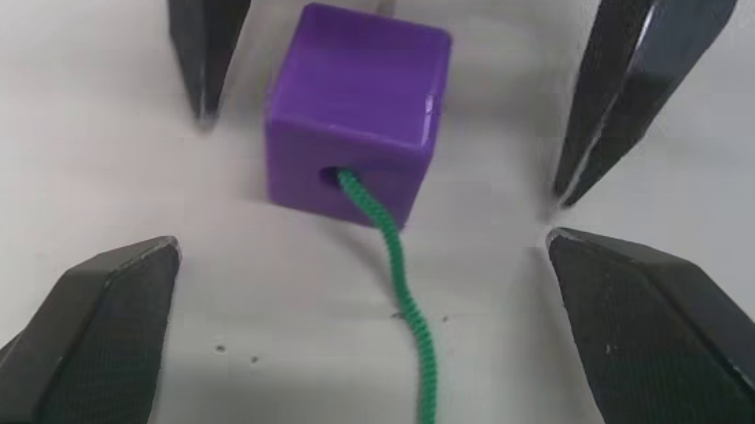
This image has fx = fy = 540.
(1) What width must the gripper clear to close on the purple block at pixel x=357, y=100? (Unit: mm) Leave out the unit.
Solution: 28
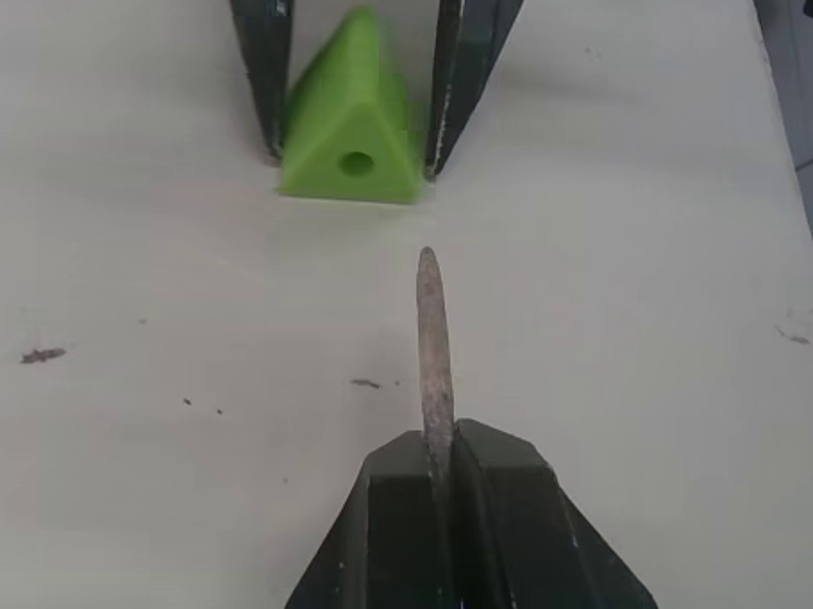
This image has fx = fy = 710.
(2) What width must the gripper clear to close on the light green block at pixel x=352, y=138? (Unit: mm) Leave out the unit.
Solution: 25
